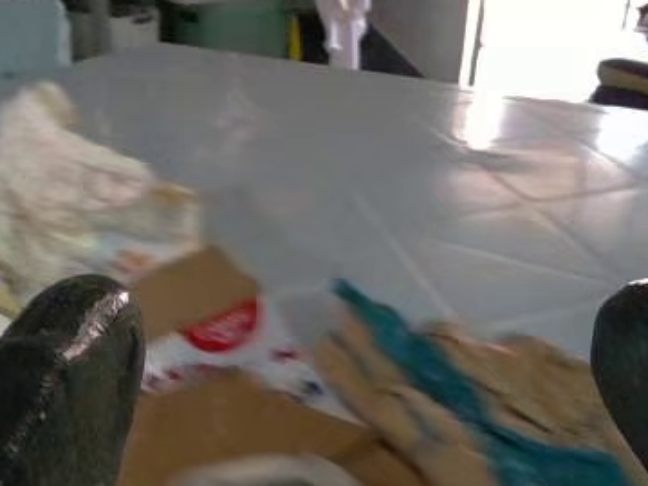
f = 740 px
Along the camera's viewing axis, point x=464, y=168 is 58 cm out.
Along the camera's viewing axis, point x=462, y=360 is 30 cm out.
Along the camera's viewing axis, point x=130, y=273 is 33 cm out.
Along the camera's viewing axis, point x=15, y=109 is 36 cm out.
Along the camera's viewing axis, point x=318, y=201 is 50 cm out.
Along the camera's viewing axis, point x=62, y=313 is 9 cm out.
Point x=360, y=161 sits 58 cm from the camera.
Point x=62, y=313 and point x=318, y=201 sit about 42 cm from each other.
